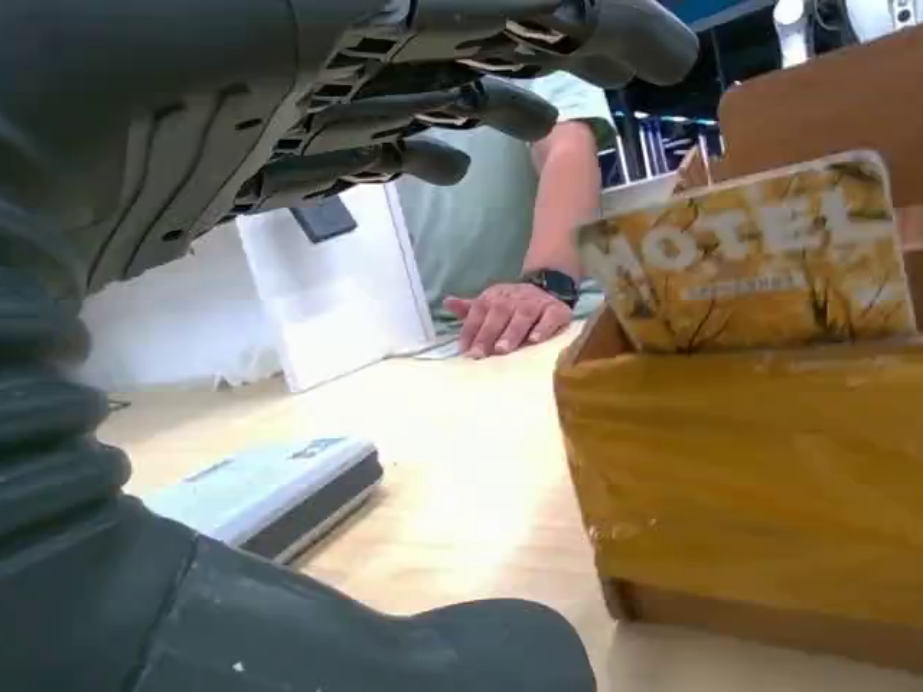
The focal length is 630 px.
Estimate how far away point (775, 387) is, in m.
0.115
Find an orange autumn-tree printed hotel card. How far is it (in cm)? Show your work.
Position in the image: (753, 265)
Opposite edges: (606, 293), (897, 239)
Size in the image = √((897 − 606)² + (293 − 239)²) = 296 px
Actual size ≈ 5.2 cm
Depth = focal length × actual size ÷ size in the image = 630 × 5.2 ÷ 296 = 11.1 cm
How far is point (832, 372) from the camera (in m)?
0.108
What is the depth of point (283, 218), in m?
0.593
